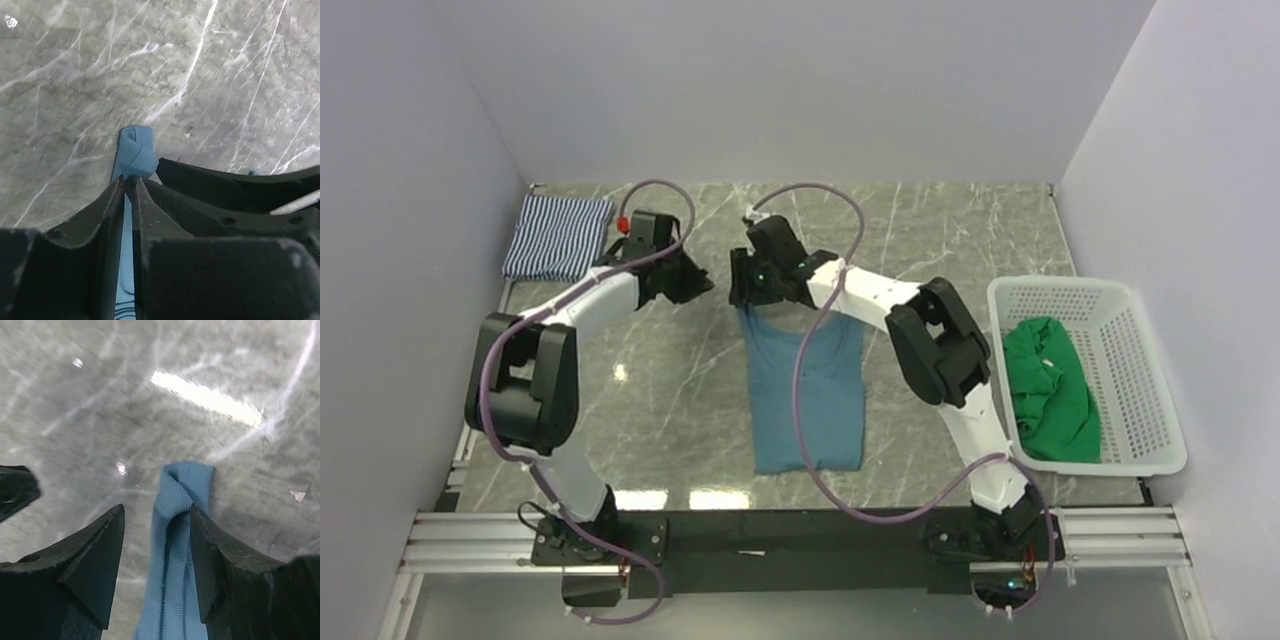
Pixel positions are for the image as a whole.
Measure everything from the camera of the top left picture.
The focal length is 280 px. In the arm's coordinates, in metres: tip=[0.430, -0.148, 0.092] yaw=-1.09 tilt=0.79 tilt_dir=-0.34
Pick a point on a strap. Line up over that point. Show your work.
Strap: pixel (136, 153)
Spot straight below the gripper: (70, 144)
Error right in the picture: about 0.048 m
Error up in the picture: about -0.012 m
Picture right, in the arm's axes = (cos(yaw), sin(yaw)) = (cos(-1.09), sin(-1.09)) = (0.462, -0.887)
Picture up, in the arm's axes = (-sin(yaw), cos(yaw)) = (0.887, 0.462)
Move = error right * picture right + error up * picture up = 0.048 * (0.462, -0.887) + (-0.012) * (0.887, 0.462) = (0.012, -0.048) m
Target = tip + move = (0.430, -0.148) + (0.012, -0.048) = (0.442, -0.196) m
Length of the move = sqrt(0.012^2 + (-0.048)^2) = 0.049 m
Already lined up (within 0.02 m)? 0.049 >= 0.02, so no
